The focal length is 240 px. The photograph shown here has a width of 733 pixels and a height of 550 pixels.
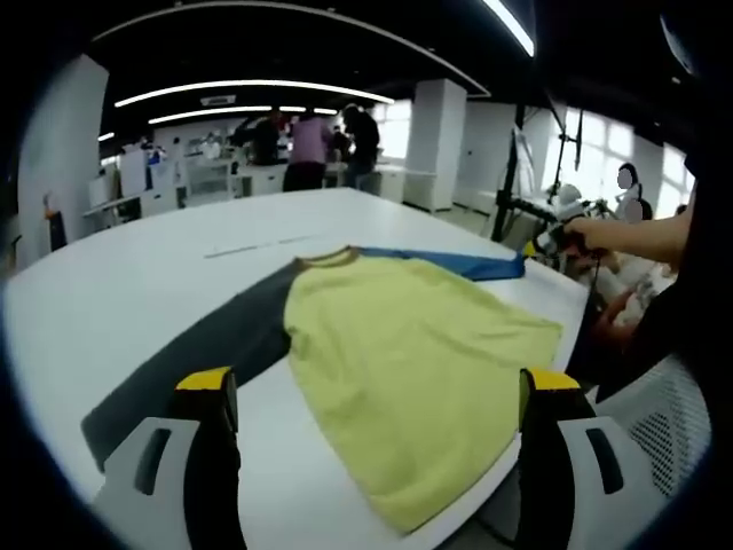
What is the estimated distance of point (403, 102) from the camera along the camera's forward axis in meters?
4.34

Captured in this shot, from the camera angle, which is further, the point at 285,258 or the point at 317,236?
the point at 317,236

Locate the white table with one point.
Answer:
[138, 285]

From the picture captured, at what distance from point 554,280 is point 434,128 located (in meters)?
4.20

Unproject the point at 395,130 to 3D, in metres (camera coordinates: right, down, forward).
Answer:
(0.422, -3.073, 4.694)

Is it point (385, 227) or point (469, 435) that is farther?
point (385, 227)

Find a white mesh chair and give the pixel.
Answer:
(676, 413)

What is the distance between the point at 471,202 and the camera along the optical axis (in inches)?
181.13

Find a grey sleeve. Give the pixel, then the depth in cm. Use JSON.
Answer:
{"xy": [206, 344], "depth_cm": 23.6}

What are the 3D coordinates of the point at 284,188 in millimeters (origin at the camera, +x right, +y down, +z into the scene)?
(-914, -816, 2209)

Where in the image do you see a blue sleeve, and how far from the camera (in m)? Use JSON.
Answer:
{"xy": [448, 260], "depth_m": 0.515}

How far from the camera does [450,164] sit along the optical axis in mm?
4136

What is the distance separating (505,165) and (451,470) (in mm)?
4837

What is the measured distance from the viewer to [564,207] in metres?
0.37

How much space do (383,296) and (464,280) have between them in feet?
0.51

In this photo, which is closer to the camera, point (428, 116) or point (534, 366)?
point (534, 366)

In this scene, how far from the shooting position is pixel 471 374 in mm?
243

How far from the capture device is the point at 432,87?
11.404 ft

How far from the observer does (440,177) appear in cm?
412.2

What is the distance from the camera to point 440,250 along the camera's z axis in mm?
572

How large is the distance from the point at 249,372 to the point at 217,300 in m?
0.16
